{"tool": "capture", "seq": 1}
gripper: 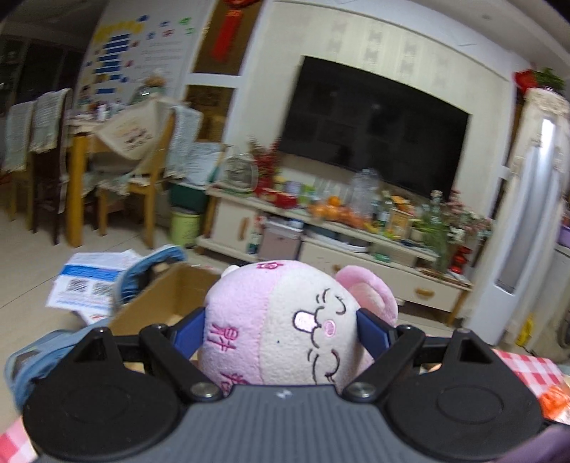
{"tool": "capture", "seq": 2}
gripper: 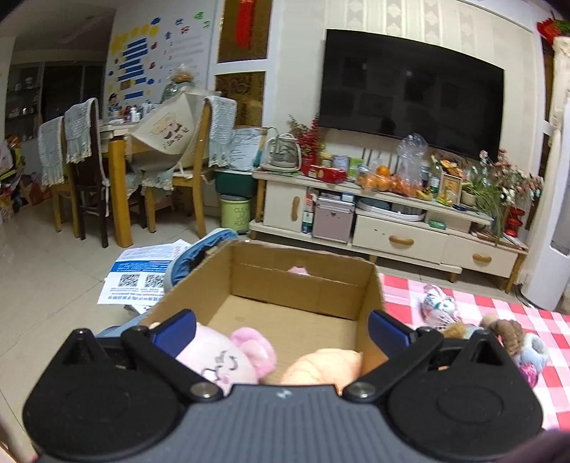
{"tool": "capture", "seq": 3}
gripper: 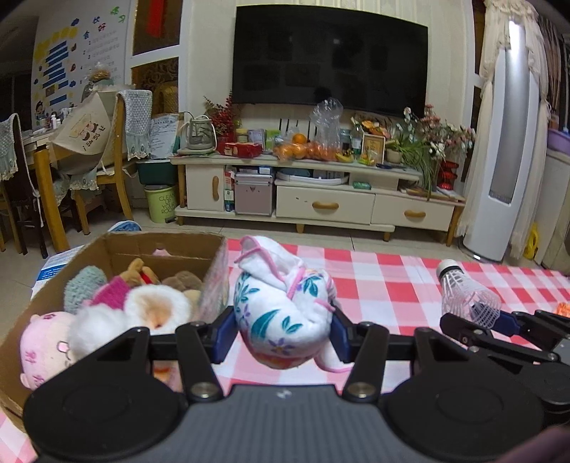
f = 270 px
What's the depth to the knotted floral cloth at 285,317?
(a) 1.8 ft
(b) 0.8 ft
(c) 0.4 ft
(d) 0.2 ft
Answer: (c)
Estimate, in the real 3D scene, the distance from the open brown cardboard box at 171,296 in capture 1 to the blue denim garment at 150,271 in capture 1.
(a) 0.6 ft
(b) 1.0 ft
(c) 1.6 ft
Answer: (a)
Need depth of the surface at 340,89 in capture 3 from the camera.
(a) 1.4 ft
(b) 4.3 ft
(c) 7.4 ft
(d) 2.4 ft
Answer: (b)
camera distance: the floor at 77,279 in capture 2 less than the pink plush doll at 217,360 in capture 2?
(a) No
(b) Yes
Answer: (a)
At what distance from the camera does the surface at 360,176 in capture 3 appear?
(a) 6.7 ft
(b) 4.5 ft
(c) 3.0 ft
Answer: (b)
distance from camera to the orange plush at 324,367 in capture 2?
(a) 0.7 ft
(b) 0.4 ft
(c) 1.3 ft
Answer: (a)
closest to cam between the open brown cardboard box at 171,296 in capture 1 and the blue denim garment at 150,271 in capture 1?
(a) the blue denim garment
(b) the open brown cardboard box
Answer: (b)
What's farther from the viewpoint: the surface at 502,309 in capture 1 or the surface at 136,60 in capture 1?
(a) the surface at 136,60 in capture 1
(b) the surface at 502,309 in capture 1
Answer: (a)
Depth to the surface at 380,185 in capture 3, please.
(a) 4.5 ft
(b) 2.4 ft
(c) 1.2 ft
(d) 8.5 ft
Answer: (a)
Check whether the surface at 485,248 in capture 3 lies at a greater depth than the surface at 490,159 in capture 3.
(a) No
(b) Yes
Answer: (b)
